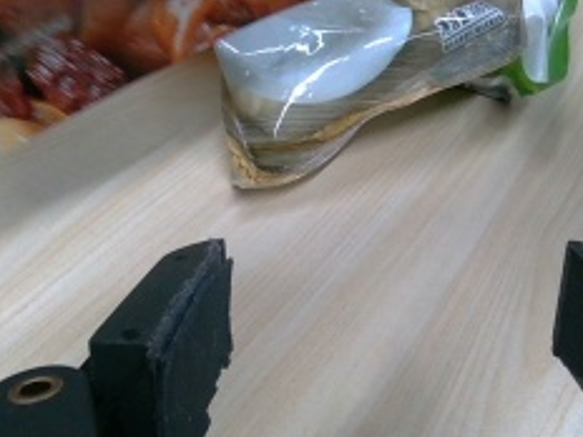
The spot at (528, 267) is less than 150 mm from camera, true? No
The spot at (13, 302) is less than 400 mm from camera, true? Yes
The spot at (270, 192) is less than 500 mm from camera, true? Yes
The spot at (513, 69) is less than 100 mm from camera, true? No
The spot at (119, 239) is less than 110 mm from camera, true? No
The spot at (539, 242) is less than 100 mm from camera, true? No
